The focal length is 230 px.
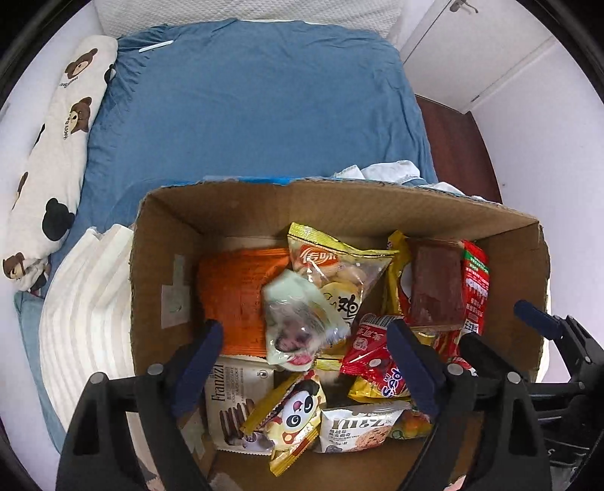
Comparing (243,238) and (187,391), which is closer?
(187,391)

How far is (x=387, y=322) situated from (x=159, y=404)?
163 millimetres

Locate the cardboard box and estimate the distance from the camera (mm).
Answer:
[355,204], 135 mm

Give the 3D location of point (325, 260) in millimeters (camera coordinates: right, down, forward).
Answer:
(16, 3, 169)

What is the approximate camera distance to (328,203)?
134mm

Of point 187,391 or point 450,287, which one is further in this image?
point 450,287

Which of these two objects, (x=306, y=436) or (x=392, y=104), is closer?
(x=306, y=436)

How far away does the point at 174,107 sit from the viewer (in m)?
0.547

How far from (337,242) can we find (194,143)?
0.595 meters

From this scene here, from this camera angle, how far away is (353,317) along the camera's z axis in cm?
16.8

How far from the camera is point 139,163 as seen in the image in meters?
0.516

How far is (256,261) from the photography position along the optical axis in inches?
6.82

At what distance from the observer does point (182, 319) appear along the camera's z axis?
157 mm

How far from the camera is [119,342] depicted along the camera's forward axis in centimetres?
16.3

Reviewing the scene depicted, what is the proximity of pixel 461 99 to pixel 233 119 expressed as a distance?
187.6 cm

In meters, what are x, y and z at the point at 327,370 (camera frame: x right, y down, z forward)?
(0.022, 0.102, 0.189)

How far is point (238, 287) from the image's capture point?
161mm

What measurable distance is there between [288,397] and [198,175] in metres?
0.580

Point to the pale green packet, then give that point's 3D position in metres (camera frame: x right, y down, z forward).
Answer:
[298, 321], at (-0.003, 0.044, 0.153)
